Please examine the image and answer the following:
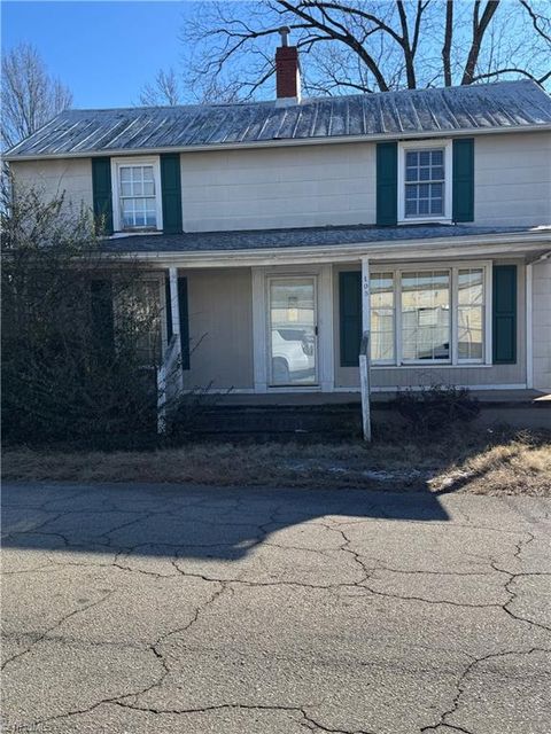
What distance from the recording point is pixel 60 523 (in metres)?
5.62

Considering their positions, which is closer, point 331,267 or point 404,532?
point 404,532

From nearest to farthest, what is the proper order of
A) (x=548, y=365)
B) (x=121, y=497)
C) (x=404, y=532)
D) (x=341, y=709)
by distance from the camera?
(x=341, y=709), (x=404, y=532), (x=121, y=497), (x=548, y=365)

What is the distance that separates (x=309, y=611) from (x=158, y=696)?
3.75 feet

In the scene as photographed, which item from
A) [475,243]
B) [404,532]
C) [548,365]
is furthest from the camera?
[548,365]

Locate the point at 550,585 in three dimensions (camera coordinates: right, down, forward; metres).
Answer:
(1.83, 1.45, 4.07)

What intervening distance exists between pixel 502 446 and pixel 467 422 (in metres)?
1.00

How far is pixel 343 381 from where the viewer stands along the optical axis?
11.6 meters

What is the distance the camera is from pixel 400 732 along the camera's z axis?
2559 mm

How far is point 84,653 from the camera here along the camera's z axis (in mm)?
3238

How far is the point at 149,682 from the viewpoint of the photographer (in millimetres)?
2943

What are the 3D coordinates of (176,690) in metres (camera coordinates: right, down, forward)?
(-0.47, 1.52, 2.88)

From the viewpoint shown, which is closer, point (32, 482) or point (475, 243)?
point (32, 482)

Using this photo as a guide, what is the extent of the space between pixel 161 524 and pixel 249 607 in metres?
1.98

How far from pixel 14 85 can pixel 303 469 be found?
2807 cm

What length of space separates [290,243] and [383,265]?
223cm

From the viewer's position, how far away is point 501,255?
1067 cm

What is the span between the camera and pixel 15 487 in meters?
7.07

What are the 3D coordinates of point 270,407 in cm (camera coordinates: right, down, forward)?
(-8, 66, 997)

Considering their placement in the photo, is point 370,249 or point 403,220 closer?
point 370,249

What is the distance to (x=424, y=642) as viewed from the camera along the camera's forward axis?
3293 mm

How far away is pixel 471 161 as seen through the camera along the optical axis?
11.5m

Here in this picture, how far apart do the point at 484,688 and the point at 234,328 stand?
31.0 ft
